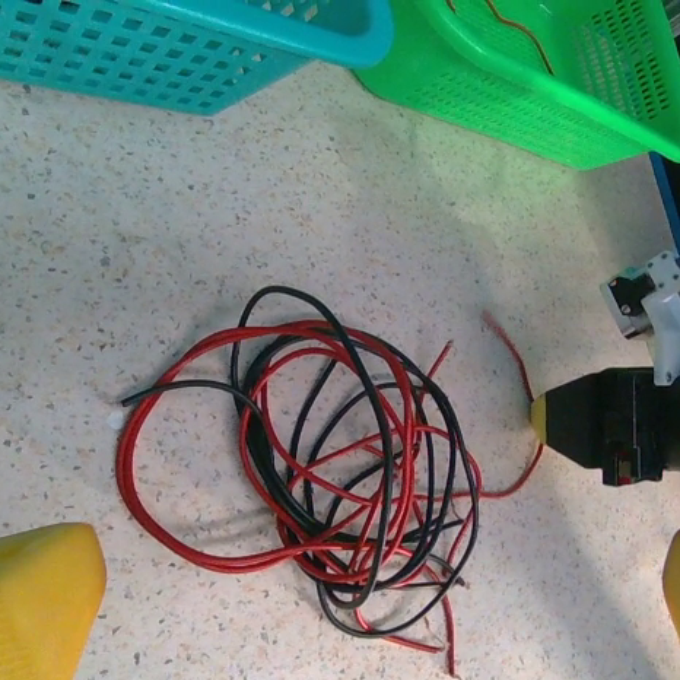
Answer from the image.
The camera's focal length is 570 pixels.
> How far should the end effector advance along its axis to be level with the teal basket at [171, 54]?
19 centimeters.
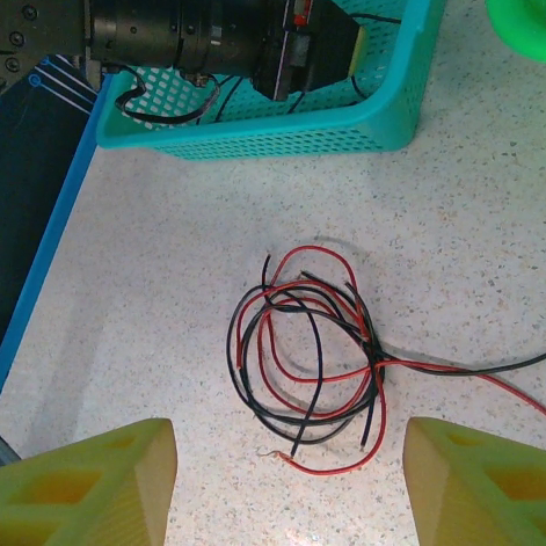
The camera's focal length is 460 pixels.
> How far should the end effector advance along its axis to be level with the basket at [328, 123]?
24 centimeters.
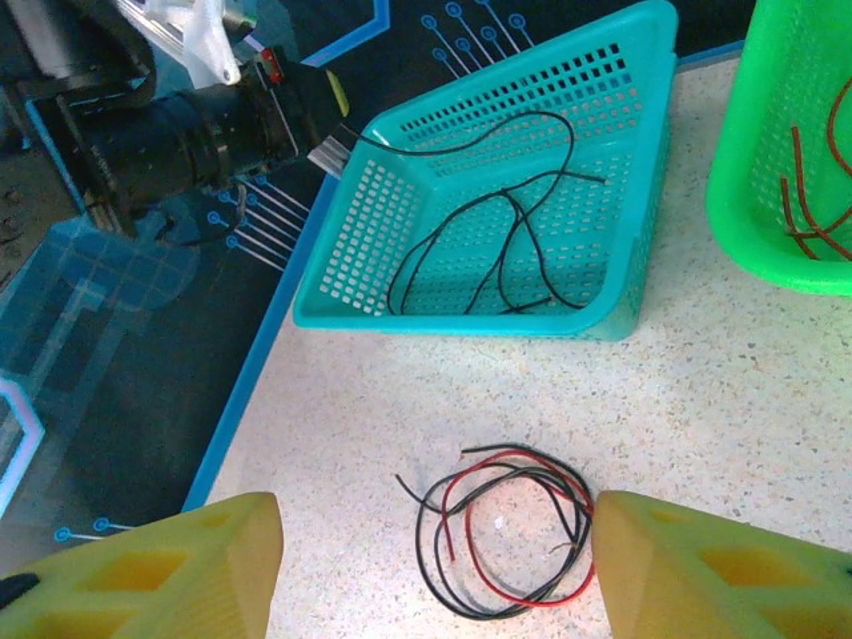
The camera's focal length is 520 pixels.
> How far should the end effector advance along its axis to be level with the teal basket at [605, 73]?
40 centimeters.
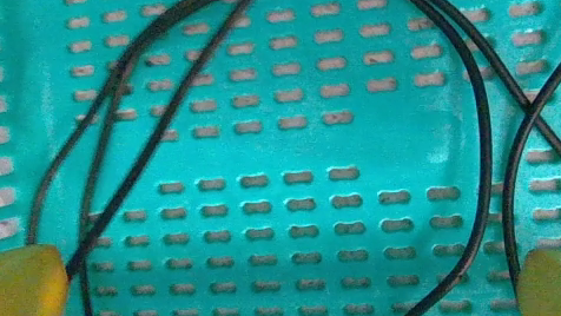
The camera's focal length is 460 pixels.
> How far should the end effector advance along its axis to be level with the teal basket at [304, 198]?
5 centimeters.
